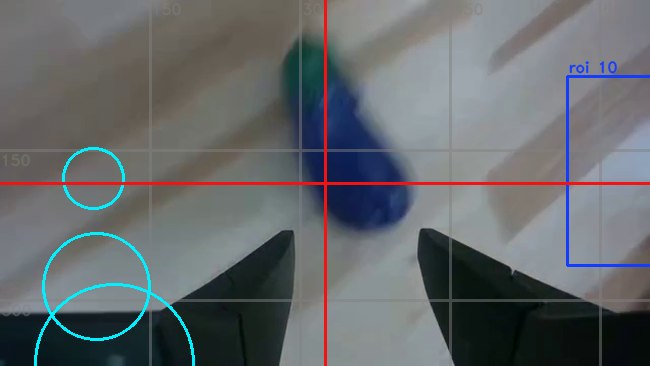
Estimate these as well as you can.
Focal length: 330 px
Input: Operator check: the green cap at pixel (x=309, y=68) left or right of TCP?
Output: left
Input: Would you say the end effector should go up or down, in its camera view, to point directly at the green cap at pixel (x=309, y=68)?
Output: up
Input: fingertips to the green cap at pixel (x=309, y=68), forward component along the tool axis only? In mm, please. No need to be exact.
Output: 11
